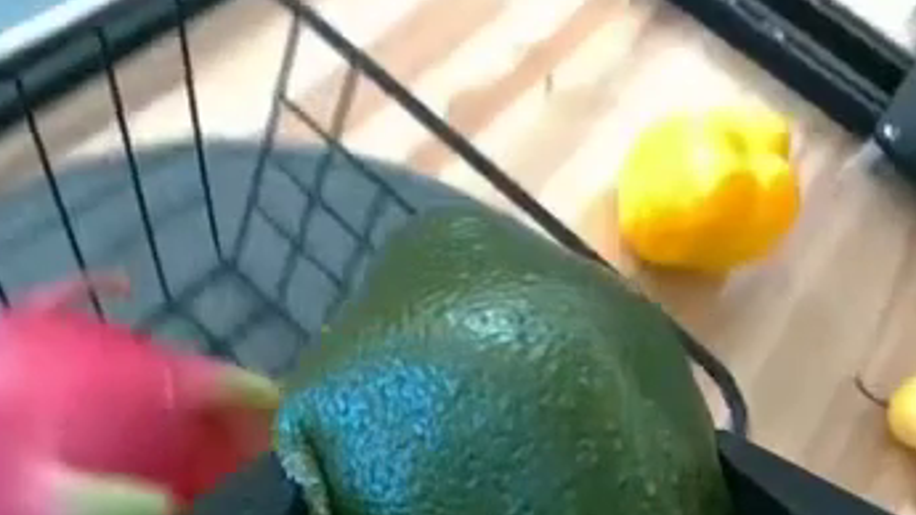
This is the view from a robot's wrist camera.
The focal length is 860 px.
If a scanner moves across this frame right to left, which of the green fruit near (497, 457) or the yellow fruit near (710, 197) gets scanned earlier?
The yellow fruit
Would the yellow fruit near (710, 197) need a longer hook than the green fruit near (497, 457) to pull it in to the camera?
Yes
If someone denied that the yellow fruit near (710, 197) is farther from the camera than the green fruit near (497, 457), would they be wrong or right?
Wrong
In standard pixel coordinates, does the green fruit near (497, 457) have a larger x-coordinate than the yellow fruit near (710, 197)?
No
